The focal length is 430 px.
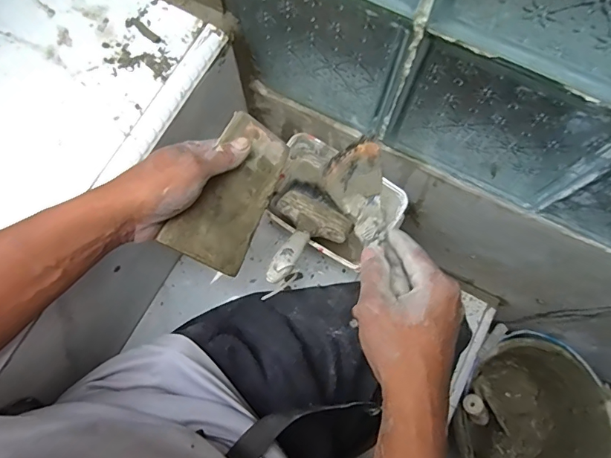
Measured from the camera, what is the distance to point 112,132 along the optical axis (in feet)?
1.291

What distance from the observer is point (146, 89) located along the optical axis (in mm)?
405

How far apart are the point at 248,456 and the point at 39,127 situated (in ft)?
1.151

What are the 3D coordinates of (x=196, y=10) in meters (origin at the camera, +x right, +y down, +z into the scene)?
(-0.108, -0.217, 0.427)

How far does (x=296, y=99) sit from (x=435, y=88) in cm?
18.4

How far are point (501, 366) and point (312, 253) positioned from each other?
603mm

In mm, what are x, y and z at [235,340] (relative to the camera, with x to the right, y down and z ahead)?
(-71, 113, 436)

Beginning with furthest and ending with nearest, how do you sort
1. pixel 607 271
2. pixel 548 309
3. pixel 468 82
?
pixel 548 309 > pixel 607 271 > pixel 468 82

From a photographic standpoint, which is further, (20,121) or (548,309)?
(548,309)

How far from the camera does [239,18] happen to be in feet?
1.414

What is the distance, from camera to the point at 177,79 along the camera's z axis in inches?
16.07

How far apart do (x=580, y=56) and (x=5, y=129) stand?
48.1 centimetres

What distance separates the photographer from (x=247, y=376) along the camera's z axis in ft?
1.400

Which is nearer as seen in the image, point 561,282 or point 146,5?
point 146,5

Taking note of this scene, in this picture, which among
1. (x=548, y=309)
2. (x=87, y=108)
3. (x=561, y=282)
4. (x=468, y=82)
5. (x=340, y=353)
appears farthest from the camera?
(x=548, y=309)

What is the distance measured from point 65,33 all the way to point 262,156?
0.753ft

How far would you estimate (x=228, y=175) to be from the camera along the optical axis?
0.392 m

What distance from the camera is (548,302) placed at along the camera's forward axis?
27.68 inches

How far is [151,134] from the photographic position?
15.50 inches

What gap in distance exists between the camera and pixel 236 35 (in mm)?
445

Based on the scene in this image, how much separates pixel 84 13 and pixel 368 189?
329mm

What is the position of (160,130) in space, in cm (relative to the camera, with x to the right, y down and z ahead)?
(-13.5, -9.2, 40.1)

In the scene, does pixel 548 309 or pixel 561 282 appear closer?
pixel 561 282
